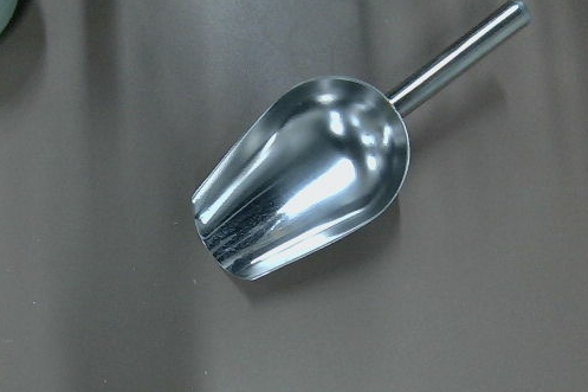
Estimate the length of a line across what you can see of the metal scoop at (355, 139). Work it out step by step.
Actual span ≈ 23.5 cm
Edges: (203, 241), (526, 25)
Span in the image = √((526 − 203)² + (241 − 25)²) = 389 px
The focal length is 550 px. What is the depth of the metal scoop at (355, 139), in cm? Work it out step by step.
Depth = focal length × actual span / span in the image = 550 × 23.5 / 389 = 33.2 cm
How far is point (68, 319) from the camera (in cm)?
38.3
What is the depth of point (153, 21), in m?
0.392
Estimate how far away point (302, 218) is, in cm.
34.7
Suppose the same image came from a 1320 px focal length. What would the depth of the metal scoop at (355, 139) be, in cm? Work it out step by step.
Depth = focal length × actual span / span in the image = 1320 × 23.5 / 389 = 79.7 cm
